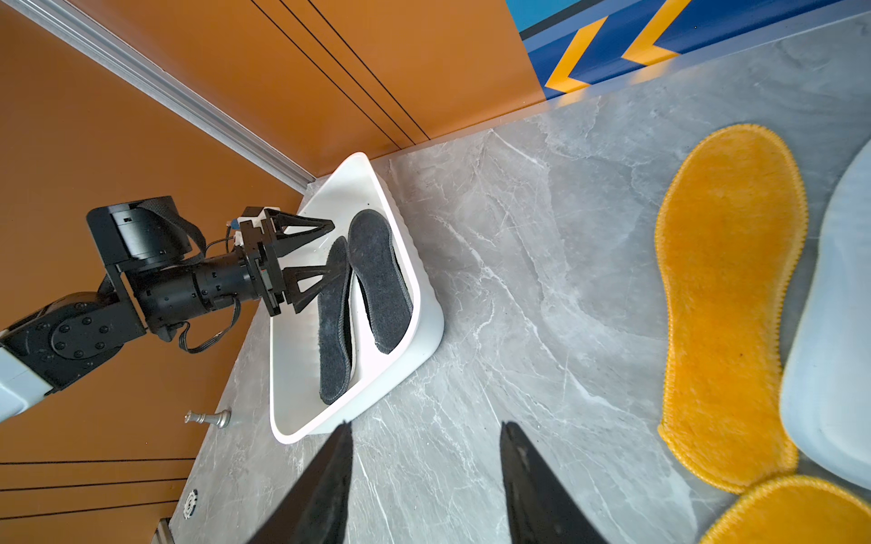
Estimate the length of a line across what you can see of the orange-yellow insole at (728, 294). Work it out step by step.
Physical size ≈ 24.6 cm
Edges: (720, 488), (735, 125)
Size in the image = sqrt((735 - 720)^2 + (488 - 125)^2) = 363 px
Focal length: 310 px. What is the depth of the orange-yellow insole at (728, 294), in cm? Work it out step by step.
Distance = focal length * physical size / size in the image = 310 * 24.6 / 363 = 21.0 cm
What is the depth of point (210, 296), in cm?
33.1
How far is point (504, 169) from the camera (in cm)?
38.7
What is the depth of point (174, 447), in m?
0.61
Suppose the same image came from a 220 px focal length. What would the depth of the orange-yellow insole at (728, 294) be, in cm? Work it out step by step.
Distance = focal length * physical size / size in the image = 220 * 24.6 / 363 = 14.9 cm
